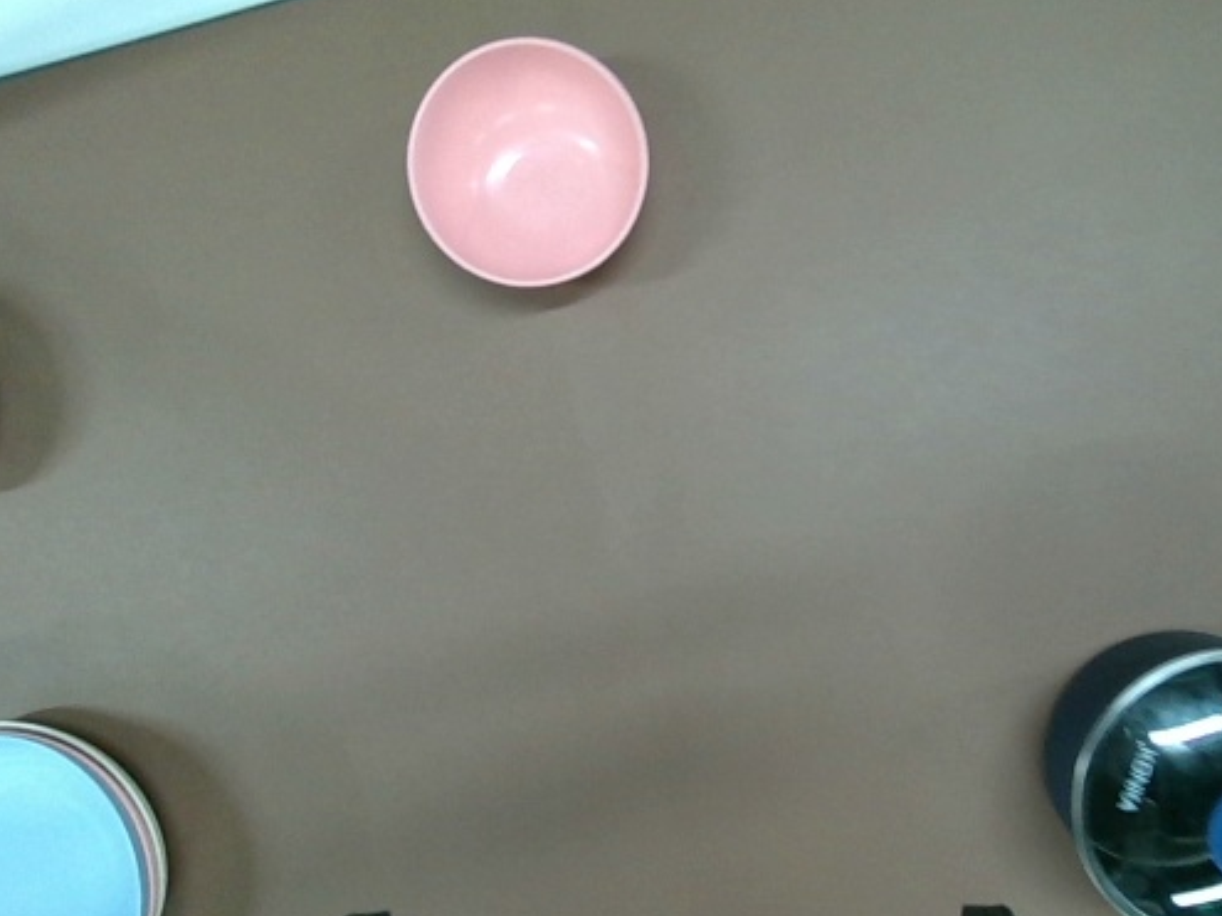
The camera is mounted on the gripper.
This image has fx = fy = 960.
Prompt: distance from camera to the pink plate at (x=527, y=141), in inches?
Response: 22.6 inches.

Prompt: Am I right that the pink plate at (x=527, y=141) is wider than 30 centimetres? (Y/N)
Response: N.

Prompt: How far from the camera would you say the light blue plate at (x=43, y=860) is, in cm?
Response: 62.1 centimetres.

